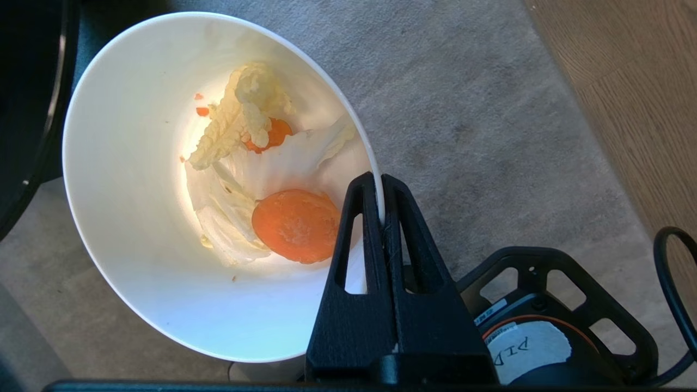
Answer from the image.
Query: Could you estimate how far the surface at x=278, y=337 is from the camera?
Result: about 14.6 centimetres
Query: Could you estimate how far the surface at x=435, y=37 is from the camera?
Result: about 69.2 centimetres
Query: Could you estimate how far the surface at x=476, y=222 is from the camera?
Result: about 78.0 centimetres
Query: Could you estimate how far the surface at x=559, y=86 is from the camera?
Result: about 68.1 centimetres
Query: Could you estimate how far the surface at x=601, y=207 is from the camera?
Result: about 71.6 centimetres
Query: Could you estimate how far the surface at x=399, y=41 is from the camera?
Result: about 70.2 centimetres
